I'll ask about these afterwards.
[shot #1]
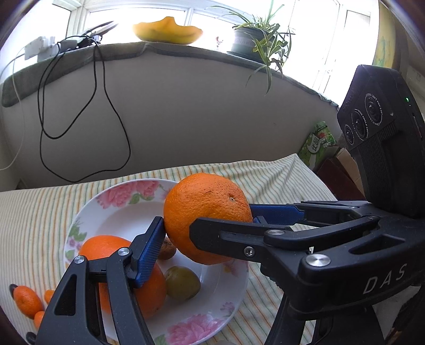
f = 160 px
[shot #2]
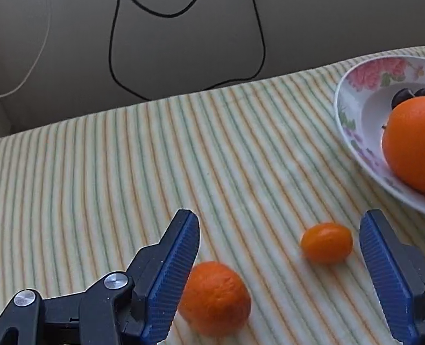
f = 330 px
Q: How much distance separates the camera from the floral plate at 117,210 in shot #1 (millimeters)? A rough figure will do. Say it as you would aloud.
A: One hundred fifty-eight millimetres
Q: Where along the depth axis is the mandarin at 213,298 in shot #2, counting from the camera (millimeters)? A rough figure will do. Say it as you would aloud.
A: One hundred forty-three millimetres
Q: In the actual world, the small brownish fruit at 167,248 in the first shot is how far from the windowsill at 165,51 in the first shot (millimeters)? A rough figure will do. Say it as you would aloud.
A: Three hundred sixty millimetres
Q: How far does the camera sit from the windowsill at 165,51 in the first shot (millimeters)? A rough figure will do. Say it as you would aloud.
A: Two hundred sixty-one millimetres
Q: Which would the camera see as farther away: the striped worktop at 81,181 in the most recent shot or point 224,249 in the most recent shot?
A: The striped worktop at 81,181 in the most recent shot
